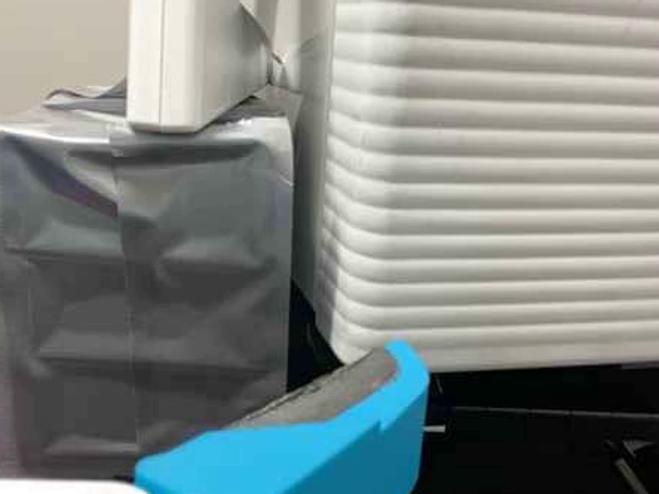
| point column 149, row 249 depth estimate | 19.4 cm |
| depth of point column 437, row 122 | 18.1 cm |
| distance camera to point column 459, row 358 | 20.5 cm |
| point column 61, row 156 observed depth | 18.0 cm |
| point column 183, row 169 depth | 18.5 cm |
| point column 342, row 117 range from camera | 19.6 cm |
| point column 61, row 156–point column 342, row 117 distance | 8.1 cm |
